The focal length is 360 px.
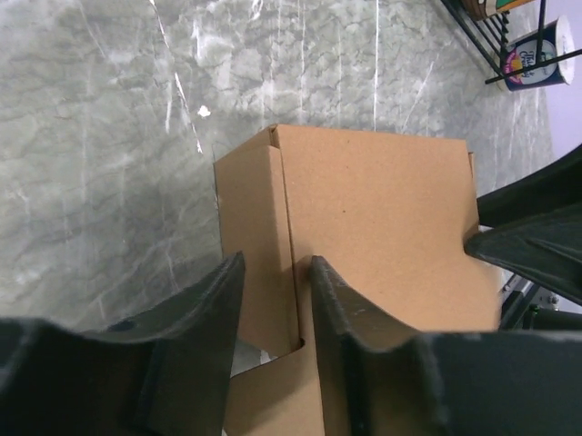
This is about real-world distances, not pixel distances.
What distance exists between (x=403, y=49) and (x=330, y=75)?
99mm

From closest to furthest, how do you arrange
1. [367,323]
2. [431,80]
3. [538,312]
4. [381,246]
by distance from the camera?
[367,323] < [381,246] < [431,80] < [538,312]

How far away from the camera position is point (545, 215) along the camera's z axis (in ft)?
0.683

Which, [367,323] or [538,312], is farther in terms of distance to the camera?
[538,312]

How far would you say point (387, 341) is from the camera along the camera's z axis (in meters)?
0.066

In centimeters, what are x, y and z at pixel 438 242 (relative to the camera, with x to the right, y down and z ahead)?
(9.0, 1.3, 21.4)

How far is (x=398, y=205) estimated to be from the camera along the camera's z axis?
191 millimetres

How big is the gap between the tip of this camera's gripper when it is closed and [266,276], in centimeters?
0.7

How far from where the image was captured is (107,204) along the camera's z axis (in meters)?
0.150

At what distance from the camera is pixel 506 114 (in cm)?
44.0

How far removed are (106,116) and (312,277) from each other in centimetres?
11.0

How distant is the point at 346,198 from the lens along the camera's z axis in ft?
0.543

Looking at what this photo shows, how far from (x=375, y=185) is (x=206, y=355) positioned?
4.81 inches

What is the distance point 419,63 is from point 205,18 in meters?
0.208

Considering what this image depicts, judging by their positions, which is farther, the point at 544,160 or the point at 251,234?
the point at 544,160

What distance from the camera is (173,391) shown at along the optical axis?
0.212 ft

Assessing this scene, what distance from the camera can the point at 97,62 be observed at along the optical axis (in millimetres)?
148

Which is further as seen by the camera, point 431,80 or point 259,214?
point 431,80

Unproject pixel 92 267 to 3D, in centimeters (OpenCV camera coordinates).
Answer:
(-8.2, 2.0, 14.6)

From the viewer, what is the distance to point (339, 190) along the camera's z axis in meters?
0.163

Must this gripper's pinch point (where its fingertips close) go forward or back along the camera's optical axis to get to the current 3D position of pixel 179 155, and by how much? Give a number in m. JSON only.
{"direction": "forward", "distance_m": 0.021}

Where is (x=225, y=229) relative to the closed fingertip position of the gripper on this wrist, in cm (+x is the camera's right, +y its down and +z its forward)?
(-2.6, -1.3, 2.8)

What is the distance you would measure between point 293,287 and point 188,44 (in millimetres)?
129

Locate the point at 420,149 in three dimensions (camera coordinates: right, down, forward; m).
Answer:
(0.078, -0.042, 0.211)

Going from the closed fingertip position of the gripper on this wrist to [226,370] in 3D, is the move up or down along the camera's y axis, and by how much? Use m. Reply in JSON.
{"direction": "down", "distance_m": 0.031}

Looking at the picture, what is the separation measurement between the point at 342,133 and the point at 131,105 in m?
0.096

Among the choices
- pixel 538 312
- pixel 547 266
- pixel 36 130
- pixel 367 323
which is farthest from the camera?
pixel 538 312
